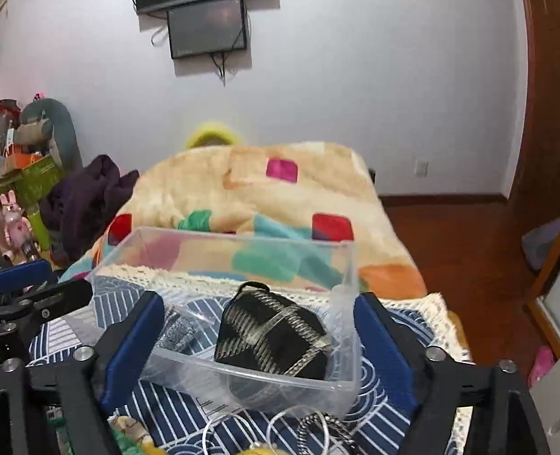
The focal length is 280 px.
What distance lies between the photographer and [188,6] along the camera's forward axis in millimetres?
1013

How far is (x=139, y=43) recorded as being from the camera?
1140 mm

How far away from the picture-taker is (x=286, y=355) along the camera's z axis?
0.22 meters

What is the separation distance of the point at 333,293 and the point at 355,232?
27.4 cm

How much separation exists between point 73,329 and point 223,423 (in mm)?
156

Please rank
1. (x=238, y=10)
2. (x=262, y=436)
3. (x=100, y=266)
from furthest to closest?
(x=238, y=10) > (x=100, y=266) > (x=262, y=436)

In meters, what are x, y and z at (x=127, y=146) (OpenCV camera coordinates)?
(-0.901, -0.487, 1.456)

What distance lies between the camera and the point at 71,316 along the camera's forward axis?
0.18m

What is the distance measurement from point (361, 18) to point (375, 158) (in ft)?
2.68

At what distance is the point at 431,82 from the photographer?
1.30 m

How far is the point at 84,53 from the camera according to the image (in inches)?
43.66

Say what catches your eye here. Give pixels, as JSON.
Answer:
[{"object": "clear bin", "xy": [247, 378]}]

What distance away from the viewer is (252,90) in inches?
52.94

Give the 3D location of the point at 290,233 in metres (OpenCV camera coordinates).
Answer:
(0.020, 0.012, 0.539)

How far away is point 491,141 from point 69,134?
2750mm

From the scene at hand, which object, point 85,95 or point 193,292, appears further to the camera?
point 85,95

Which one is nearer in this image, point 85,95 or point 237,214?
point 237,214

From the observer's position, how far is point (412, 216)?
1.62m
